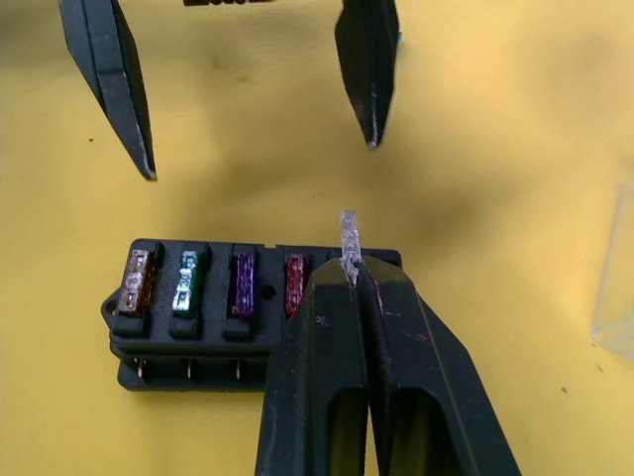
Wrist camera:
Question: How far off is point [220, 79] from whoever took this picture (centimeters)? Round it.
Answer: 20

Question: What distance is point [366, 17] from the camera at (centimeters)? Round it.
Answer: 13

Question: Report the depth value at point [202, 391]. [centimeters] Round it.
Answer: 12

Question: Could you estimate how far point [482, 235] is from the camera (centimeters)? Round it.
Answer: 17

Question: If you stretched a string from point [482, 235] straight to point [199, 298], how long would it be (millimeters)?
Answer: 121

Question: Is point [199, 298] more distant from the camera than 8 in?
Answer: No.

